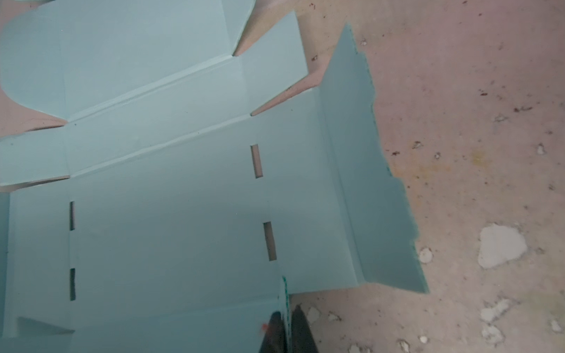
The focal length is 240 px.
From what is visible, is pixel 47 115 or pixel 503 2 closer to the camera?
pixel 503 2

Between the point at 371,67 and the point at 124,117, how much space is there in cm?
17.2

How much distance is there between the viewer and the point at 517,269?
0.344ft

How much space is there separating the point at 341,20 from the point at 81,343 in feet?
0.829

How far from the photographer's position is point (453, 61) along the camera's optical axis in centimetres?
12.7

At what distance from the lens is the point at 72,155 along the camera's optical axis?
7.18 inches

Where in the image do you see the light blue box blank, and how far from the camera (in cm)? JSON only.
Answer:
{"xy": [161, 210], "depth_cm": 15.7}

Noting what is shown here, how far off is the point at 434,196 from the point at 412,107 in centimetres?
4.6

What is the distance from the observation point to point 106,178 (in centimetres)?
17.1

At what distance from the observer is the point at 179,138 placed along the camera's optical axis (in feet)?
0.533

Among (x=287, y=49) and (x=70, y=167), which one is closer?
(x=287, y=49)

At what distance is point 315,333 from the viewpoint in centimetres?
12.1

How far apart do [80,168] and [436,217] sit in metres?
0.237

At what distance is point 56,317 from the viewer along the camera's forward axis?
0.533ft

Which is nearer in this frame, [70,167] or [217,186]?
[217,186]

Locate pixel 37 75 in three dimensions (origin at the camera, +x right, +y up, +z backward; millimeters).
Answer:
(-207, 80, -206)

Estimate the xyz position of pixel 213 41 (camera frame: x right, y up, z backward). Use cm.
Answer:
(-4.8, 8.8, -16.9)

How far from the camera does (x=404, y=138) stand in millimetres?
127
